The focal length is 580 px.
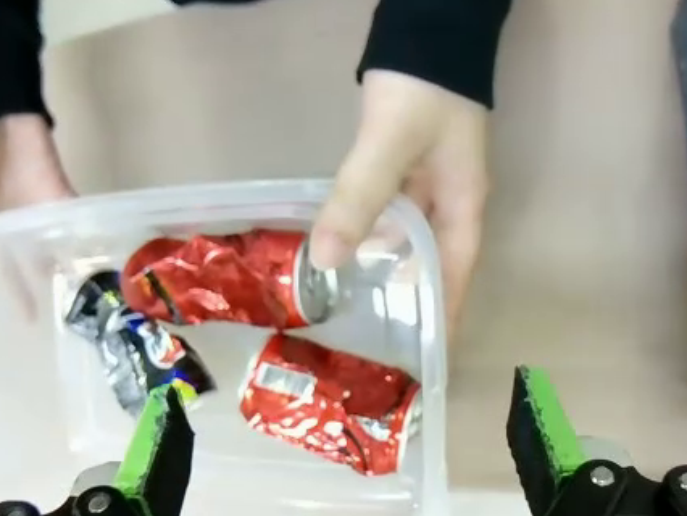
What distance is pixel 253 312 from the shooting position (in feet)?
0.999

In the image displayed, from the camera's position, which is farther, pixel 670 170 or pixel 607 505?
pixel 670 170

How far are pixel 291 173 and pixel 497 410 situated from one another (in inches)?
9.31

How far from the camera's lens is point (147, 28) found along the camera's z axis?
0.490 metres

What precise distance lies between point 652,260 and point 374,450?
0.233 m

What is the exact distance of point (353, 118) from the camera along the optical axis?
1.408 ft

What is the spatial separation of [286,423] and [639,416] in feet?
0.832

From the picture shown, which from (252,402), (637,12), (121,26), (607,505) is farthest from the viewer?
(121,26)

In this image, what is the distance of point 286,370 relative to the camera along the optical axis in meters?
0.296

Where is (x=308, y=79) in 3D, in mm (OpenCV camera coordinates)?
(-27, -138, 440)

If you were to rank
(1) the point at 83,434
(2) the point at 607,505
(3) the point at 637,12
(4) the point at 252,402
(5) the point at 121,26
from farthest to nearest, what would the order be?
(5) the point at 121,26, (1) the point at 83,434, (3) the point at 637,12, (4) the point at 252,402, (2) the point at 607,505

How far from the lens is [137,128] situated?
49.8 centimetres

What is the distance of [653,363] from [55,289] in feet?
1.396

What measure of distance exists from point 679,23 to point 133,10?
4.980ft

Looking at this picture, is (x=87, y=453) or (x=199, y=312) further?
(x=87, y=453)

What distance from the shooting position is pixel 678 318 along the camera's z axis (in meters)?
0.358

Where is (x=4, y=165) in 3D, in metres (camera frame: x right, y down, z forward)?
(-0.231, -0.063, 0.350)

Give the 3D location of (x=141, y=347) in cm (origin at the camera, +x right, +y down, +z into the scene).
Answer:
(-11.9, 5.3, 32.9)

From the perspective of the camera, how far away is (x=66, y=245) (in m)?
0.346

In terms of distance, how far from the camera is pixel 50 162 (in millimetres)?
365

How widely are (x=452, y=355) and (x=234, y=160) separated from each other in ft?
0.753

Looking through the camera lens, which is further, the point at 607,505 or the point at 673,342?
the point at 673,342

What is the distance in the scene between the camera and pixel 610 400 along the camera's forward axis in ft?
1.238
